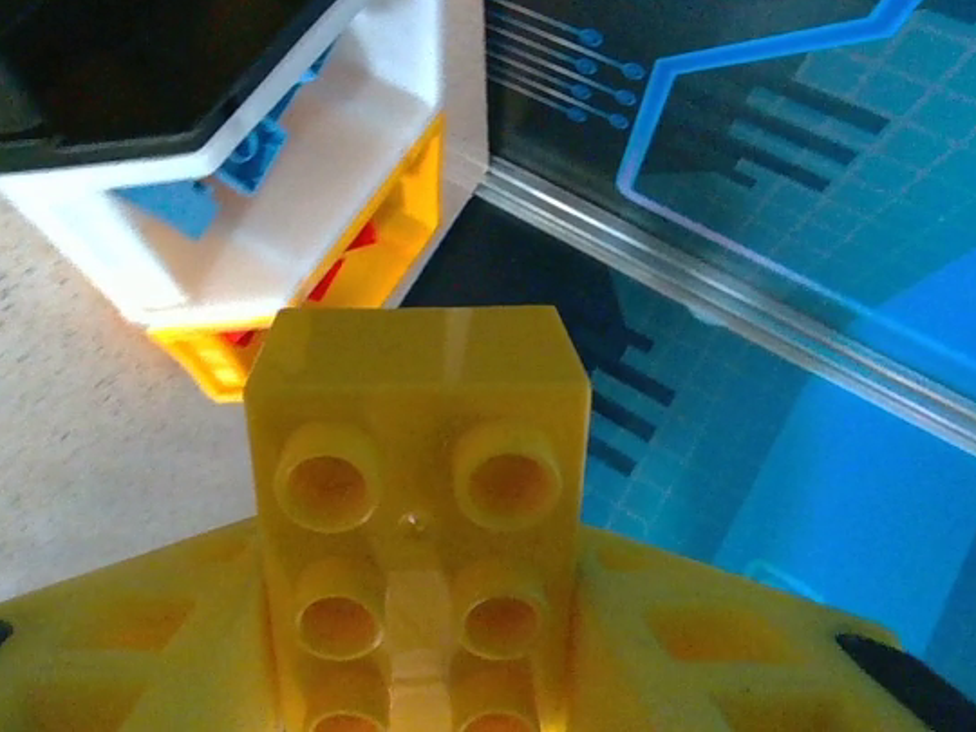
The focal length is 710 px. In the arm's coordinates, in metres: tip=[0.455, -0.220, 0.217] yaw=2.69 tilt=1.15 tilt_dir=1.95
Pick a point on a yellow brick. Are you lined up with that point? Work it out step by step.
Yellow brick: pixel (411, 407)
Spot straight below the gripper: left of the picture
Gap right in the picture: about 0.008 m
Gap up in the picture: about 0.033 m
Picture right, in the arm's axes = (cos(yaw), sin(yaw)) = (cos(2.69), sin(2.69)) = (-0.900, 0.436)
Picture up, in the arm's axes = (-sin(yaw), cos(yaw)) = (-0.436, -0.900)
Move = gap right * picture right + gap up * picture up = 0.008 * (-0.900, 0.436) + 0.033 * (-0.436, -0.900) = (-0.022, -0.026) m
Goal = tip + move = (0.455, -0.220) + (-0.022, -0.026) = (0.433, -0.246) m
Length of the move = sqrt((-0.022)^2 + (-0.026)^2) = 0.034 m
Lined up (within 0.02 m)? 0.034 >= 0.02, so no
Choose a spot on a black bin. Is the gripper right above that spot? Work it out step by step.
Black bin: pixel (158, 47)
Spot straight below the gripper: left of the picture
Gap right in the picture: about 0.087 m
Gap up in the picture: about -0.063 m
Picture right, in the arm's axes = (cos(yaw), sin(yaw)) = (cos(2.69), sin(2.69)) = (-0.900, 0.436)
Picture up, in the arm's axes = (-sin(yaw), cos(yaw)) = (-0.436, -0.900)
Move = gap right * picture right + gap up * picture up = 0.087 * (-0.900, 0.436) + (-0.063) * (-0.436, -0.900) = (-0.051, 0.095) m
Goal = tip + move = (0.455, -0.220) + (-0.051, 0.095) = (0.404, -0.125) m
Length of the move = sqrt((-0.051)^2 + 0.095^2) = 0.108 m
Lined up (within 0.02 m)? 0.108 >= 0.02, so no
